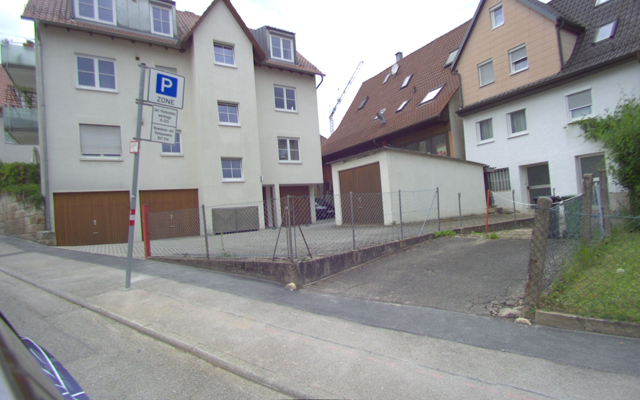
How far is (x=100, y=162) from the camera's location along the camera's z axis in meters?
13.3

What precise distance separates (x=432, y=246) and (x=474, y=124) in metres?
11.6

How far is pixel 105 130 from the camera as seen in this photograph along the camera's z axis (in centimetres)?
1357

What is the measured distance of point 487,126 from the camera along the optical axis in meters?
15.9

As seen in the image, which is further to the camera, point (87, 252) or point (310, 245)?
point (87, 252)

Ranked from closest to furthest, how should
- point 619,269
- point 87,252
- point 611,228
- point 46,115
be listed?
1. point 619,269
2. point 611,228
3. point 87,252
4. point 46,115

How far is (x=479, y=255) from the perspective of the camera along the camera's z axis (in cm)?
570

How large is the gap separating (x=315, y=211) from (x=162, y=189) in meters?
8.72

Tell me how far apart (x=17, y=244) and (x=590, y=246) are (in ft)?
51.3

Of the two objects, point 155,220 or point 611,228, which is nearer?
point 611,228

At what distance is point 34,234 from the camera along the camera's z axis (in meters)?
12.1

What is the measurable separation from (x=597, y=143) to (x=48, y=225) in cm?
2020

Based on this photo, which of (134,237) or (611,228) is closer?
(611,228)

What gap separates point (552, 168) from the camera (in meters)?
13.2

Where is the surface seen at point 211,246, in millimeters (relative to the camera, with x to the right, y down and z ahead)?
(-2913, 1318, 9384)

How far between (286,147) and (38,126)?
1062 cm

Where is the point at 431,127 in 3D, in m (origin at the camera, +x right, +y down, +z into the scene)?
(6.45, -3.84, 18.39)

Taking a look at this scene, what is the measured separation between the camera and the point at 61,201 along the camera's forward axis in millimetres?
12724

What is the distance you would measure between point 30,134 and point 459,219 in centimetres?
1851

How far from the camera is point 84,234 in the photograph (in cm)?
1301

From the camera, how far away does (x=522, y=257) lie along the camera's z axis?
529 centimetres

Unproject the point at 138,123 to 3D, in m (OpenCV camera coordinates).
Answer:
(-7.53, -3.12, 14.16)

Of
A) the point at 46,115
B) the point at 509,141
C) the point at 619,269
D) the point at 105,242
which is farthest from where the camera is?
the point at 509,141
